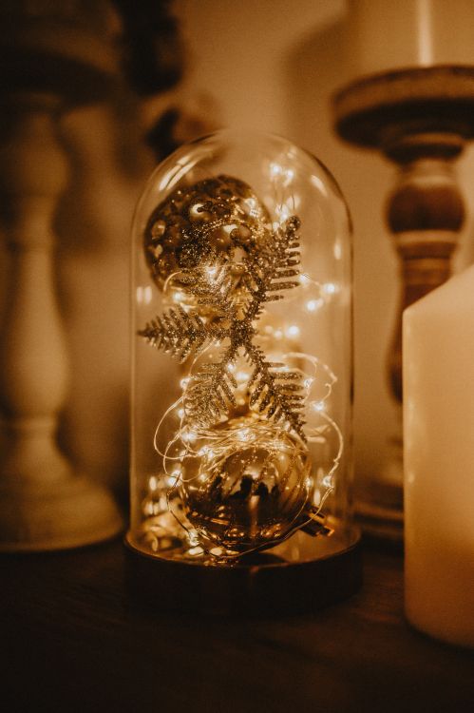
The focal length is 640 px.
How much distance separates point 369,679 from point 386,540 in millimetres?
228

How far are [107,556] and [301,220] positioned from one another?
1.16 ft

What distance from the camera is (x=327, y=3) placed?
0.70m

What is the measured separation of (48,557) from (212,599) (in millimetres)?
227

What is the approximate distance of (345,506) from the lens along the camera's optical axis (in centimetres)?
58

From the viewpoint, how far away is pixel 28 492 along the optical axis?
0.63m

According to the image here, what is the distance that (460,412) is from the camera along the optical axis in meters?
0.37

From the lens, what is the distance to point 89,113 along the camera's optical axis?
0.79m

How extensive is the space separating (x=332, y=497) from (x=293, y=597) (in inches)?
6.3

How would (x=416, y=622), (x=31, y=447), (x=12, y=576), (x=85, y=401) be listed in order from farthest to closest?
1. (x=85, y=401)
2. (x=31, y=447)
3. (x=12, y=576)
4. (x=416, y=622)

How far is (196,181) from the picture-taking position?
1.80 ft

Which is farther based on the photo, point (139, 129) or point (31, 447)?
point (139, 129)

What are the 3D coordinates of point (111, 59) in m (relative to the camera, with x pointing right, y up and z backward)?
(-0.13, 0.32, -0.68)

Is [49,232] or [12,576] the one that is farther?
[49,232]

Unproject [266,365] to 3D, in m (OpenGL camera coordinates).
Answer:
(0.02, -0.01, -0.44)

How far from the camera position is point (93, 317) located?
790 mm

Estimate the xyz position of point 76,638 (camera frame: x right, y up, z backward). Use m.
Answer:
(-0.10, -0.18, -0.41)

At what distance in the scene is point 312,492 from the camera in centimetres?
49

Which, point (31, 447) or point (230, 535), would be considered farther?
point (31, 447)

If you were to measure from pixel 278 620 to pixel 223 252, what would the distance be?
259 mm

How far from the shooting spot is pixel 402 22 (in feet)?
1.80

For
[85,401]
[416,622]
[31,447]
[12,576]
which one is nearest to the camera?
[416,622]

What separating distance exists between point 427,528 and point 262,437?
0.13m
